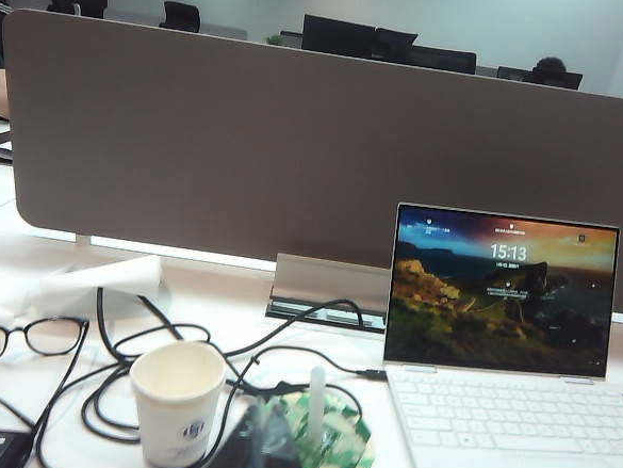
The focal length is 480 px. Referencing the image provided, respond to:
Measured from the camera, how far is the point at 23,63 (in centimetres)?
67.9

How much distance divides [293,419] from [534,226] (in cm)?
41.5

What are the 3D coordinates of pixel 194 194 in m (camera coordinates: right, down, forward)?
(-0.180, -0.061, 0.741)

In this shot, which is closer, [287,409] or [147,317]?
[287,409]

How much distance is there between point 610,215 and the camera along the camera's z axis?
2.377 ft

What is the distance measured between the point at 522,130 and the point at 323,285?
1.195 feet

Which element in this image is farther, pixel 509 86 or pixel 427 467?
pixel 509 86

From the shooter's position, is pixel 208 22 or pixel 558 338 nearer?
pixel 558 338

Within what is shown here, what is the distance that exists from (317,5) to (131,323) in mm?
4101

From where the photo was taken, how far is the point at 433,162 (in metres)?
0.707

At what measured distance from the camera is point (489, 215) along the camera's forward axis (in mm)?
609

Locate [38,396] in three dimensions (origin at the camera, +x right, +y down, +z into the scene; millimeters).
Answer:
(-267, 159, 479)

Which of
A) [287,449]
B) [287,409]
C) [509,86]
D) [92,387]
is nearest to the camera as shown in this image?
[287,449]

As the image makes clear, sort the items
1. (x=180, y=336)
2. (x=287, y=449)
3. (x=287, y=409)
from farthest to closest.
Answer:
(x=180, y=336)
(x=287, y=409)
(x=287, y=449)

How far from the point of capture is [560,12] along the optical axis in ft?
12.158

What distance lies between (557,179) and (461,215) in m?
0.208

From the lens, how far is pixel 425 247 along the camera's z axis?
601 mm

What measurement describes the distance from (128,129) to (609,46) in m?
4.242

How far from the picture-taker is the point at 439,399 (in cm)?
54.6

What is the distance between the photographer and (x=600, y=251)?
0.626 metres

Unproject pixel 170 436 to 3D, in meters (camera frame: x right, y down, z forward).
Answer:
(-0.112, 0.161, 0.389)

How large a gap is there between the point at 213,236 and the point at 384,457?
0.429m

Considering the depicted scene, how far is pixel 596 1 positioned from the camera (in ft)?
11.995
